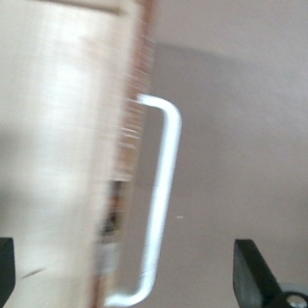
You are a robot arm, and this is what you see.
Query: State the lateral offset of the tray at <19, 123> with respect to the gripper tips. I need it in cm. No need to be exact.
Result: Left by 8 cm.
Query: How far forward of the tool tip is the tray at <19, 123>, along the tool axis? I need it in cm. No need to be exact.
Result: 11 cm.
